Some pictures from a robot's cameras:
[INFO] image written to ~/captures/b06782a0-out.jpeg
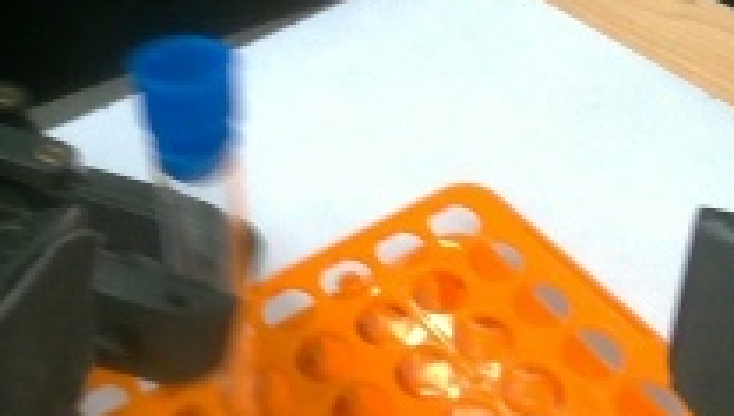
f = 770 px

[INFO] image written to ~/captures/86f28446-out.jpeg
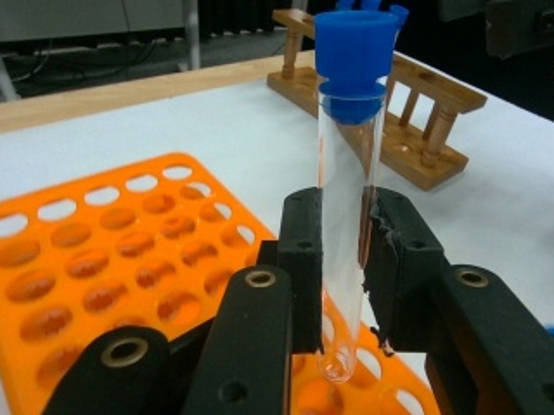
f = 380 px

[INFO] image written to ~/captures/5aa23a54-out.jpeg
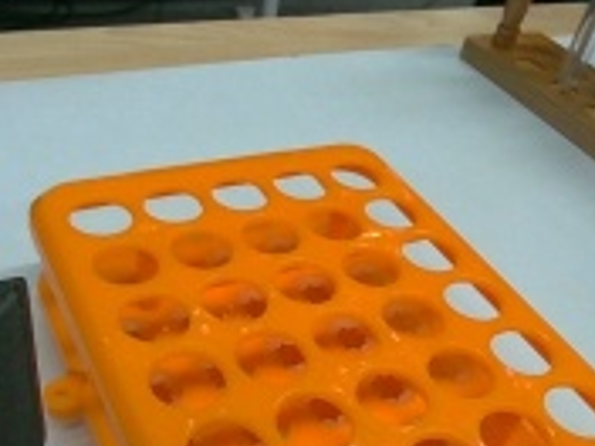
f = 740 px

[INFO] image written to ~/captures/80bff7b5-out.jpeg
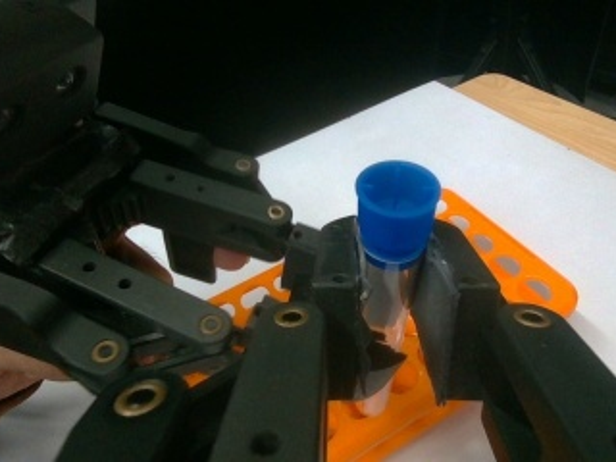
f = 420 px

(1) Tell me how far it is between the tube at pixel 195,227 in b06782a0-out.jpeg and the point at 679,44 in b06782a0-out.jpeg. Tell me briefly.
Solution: Roughly 386 mm.
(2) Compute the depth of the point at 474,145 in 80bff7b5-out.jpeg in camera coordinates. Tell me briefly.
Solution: I'd estimate 398 mm.
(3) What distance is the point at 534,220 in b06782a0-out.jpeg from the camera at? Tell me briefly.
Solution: Close to 339 mm.
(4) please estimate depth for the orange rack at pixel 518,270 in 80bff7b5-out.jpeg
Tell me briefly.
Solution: It's roughly 240 mm from the lens.
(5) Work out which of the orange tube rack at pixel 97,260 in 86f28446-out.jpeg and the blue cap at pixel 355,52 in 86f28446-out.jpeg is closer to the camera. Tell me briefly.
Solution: The blue cap is closer.
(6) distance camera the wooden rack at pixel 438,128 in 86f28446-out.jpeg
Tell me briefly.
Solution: Its depth is about 308 mm.
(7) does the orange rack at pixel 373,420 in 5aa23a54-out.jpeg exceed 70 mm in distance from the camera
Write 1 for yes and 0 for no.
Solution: 1
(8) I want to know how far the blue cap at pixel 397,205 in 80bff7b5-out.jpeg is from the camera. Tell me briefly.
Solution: Maybe 71 mm.
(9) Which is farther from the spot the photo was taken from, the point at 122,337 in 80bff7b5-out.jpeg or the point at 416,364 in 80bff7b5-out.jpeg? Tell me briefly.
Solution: The point at 416,364 in 80bff7b5-out.jpeg, it's more distant.
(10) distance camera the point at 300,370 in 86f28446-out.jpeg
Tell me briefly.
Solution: I'd say 150 mm.
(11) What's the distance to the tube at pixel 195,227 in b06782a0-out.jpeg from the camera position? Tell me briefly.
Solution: That's 143 mm.
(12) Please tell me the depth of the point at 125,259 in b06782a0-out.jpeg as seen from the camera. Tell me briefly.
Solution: Depth: 145 mm.
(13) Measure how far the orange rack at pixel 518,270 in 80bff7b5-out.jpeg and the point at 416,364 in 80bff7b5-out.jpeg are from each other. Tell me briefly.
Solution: Roughly 91 mm in a straight line.
